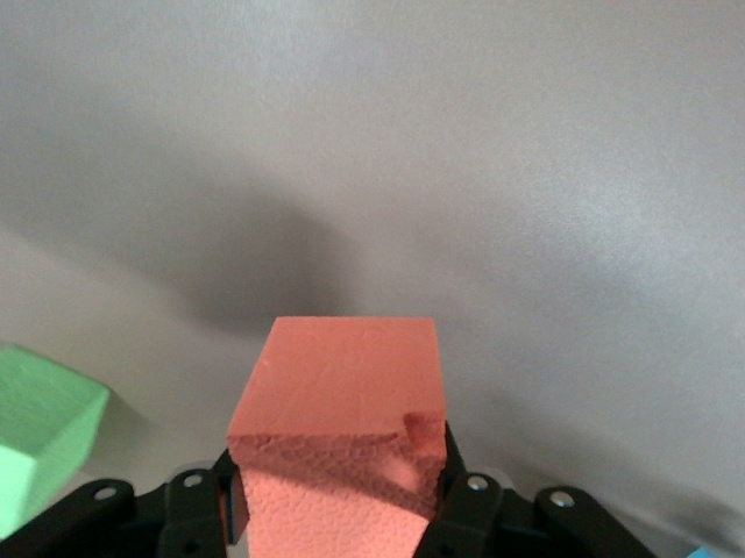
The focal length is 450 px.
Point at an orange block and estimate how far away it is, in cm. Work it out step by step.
Pixel: (338, 429)
Edges: (227, 437), (444, 437)
Apparent size = 444 − 227 = 217 px
True size ≈ 5.7 cm
Distance from the camera = focal length × true size ÷ apparent size = 450 × 5.7 ÷ 217 = 11.8 cm
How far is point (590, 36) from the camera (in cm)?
19.7
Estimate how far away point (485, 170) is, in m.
0.22
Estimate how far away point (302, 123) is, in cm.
21.2
